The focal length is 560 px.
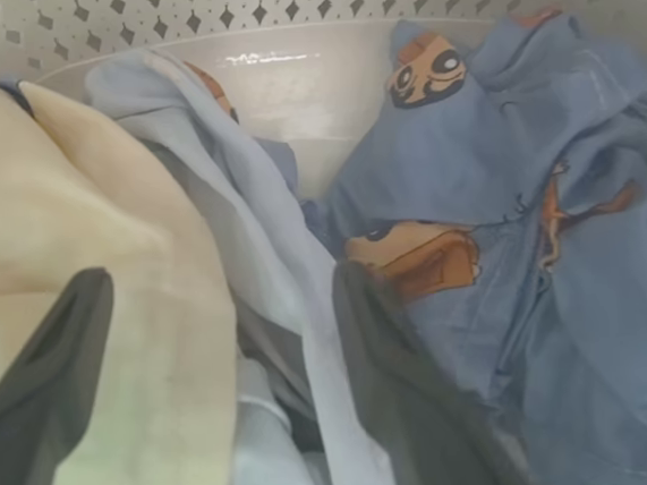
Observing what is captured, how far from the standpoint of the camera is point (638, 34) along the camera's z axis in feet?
0.574

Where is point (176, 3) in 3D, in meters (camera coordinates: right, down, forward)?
(-0.049, -0.080, 0.176)

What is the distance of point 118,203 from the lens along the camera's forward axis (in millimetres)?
155

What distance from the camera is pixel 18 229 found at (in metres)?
0.148

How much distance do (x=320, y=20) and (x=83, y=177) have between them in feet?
0.349

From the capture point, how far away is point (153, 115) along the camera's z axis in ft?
0.566

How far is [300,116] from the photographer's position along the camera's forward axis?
213mm

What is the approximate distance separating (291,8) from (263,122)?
0.143ft

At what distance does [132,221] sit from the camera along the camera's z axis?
0.487ft

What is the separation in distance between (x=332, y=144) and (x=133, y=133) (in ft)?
0.244

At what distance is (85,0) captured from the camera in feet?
0.525

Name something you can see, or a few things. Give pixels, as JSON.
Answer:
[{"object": "clothes", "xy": [590, 297]}]

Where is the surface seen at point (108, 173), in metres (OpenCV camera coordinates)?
(-0.064, -0.020, 0.160)

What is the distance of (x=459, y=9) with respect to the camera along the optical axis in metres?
0.198

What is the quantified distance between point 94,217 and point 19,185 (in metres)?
0.024
